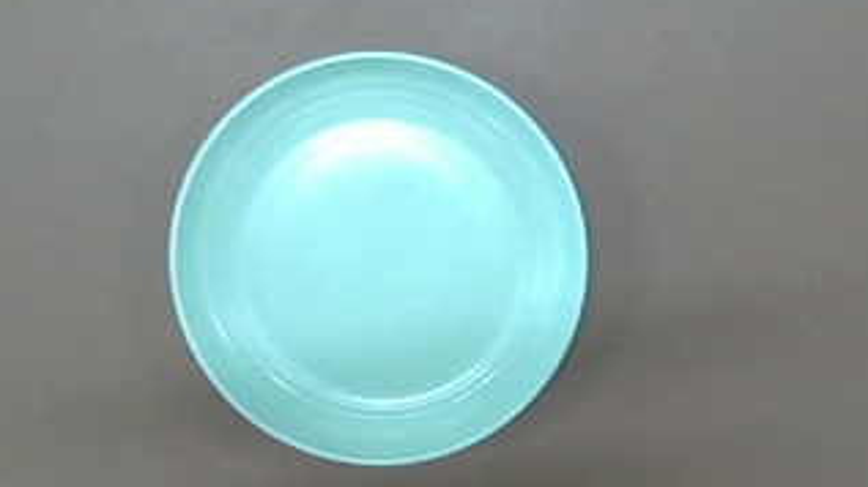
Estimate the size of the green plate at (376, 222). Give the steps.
Actual size ≈ 19.5 cm
Opposite edges: (171, 258), (584, 258)
Size in pixels = 584 - 171 = 413 px
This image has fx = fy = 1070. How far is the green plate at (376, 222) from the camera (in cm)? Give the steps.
Distance = focal length · actual size / size in pixels = 1070 · 19.5 / 413 = 50.5 cm
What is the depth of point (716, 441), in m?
0.54
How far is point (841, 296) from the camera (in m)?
0.53
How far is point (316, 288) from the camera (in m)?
0.52
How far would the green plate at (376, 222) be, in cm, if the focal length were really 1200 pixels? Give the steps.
Distance = focal length · actual size / size in pixels = 1200 · 19.5 / 413 = 56.7 cm
